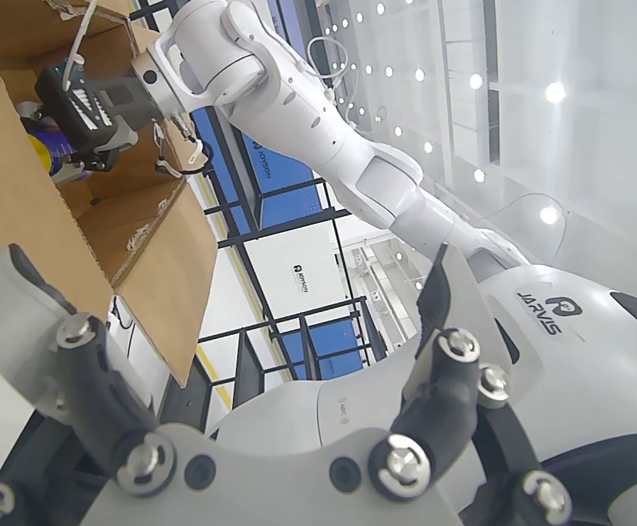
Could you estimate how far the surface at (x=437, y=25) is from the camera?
Its depth is about 16.8 feet.

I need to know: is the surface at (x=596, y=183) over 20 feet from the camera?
No

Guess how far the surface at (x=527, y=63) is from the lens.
Roughly 15.0 feet from the viewpoint.

